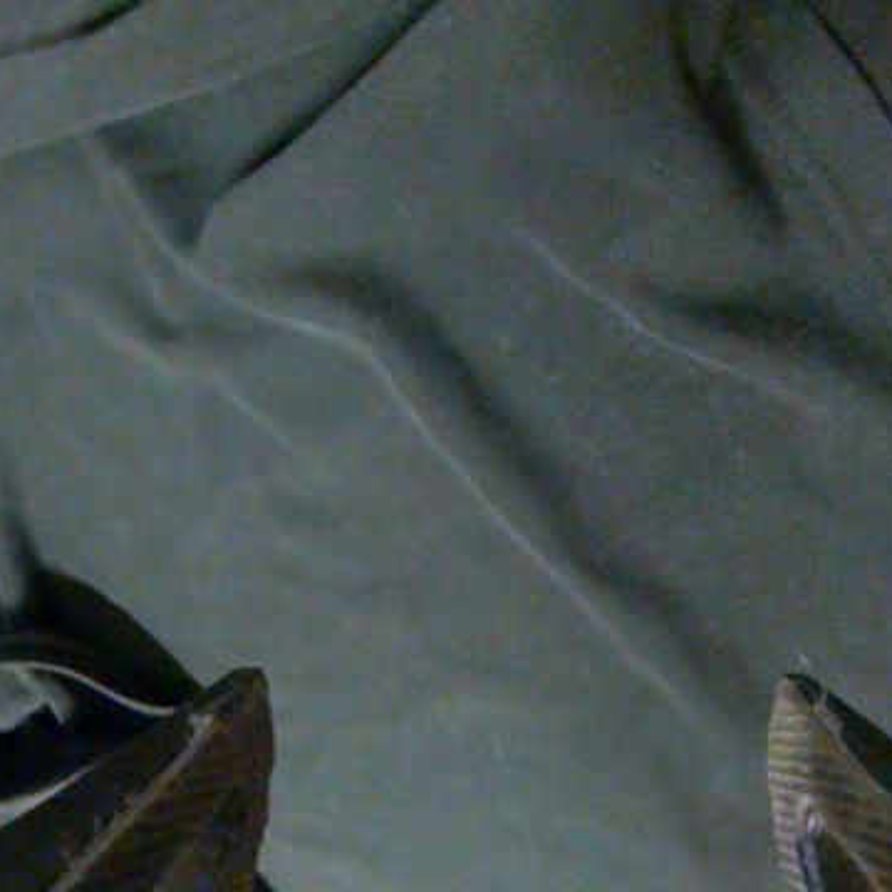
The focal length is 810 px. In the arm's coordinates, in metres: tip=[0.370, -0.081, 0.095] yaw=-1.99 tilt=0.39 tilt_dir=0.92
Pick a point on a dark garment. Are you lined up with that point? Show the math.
Dark garment: pixel (499, 345)
Spot straight below the gripper: (695, 449)
Gap right in the image: about -0.050 m
Gap up in the image: about 0.019 m
Image right, in the arm's axes = (cos(yaw), sin(yaw)) = (cos(-1.99), sin(-1.99)) = (-0.407, -0.913)
Image up, in the arm's axes = (-sin(yaw), cos(yaw)) = (0.913, -0.407)
Move = gap right * image right + gap up * image up = -0.050 * (-0.407, -0.913) + 0.019 * (0.913, -0.407) = (0.038, 0.038) m
Target = tip + move = (0.370, -0.081) + (0.038, 0.038) = (0.408, -0.043) m
Length of the move = sqrt(0.038^2 + 0.038^2) = 0.054 m
Lined up (within 0.02 m)? 0.054 >= 0.02, so no
